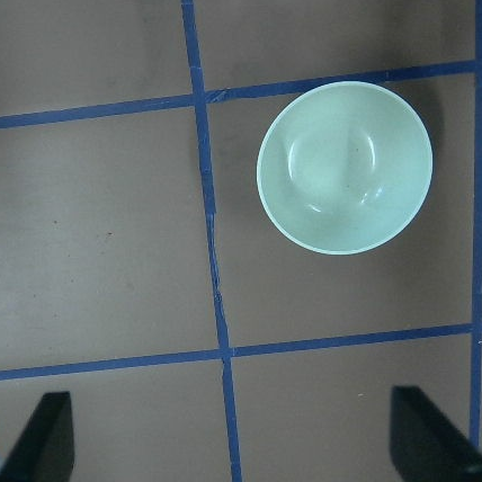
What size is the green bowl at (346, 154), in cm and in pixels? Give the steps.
Physical size ≈ 13.4 cm
Edges: (257, 167), (431, 167)
Size in pixels = 431 - 257 = 174 px
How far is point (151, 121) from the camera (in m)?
0.451
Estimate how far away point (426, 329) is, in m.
0.494
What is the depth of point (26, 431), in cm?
12.3
